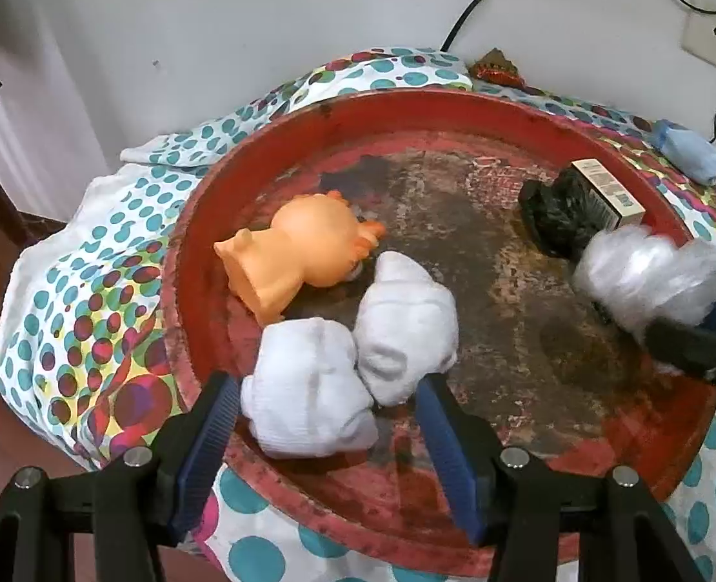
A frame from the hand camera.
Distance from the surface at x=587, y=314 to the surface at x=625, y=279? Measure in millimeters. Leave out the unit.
81
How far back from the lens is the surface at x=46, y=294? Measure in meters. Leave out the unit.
0.354
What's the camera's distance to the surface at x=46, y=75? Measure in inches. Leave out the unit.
21.7
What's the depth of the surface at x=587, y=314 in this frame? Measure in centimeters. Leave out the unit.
20.6
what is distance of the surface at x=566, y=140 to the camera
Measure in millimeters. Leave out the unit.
272
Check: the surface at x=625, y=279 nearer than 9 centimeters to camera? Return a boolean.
false
